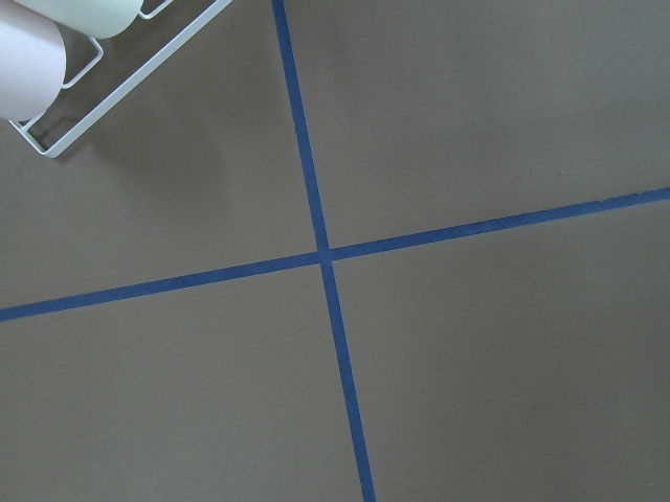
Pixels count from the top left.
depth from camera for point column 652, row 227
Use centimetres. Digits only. 40.2
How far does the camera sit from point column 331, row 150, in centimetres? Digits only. 39.9
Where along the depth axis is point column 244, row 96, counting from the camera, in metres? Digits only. 0.399
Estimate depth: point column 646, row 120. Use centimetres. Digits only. 40.3
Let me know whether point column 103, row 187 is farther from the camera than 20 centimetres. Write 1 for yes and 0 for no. 1
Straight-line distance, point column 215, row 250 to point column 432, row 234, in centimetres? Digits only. 17.8
